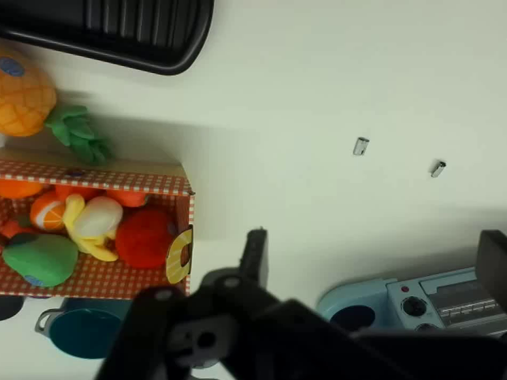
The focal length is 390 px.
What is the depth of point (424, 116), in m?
0.547
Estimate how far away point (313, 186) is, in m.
0.586
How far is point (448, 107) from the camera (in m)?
0.544
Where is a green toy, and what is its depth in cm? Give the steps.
Location: (40, 254)
Endpoints: (38, 285), (41, 233)
Apparent size = √((41 − 38)² + (285 − 233)²) = 52 px
True size ≈ 6.3 cm
Distance from the camera = focal length × true size ÷ apparent size = 390 × 6.3 ÷ 52 = 47.2 cm
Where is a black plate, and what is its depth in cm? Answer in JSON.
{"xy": [143, 35], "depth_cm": 44.0}
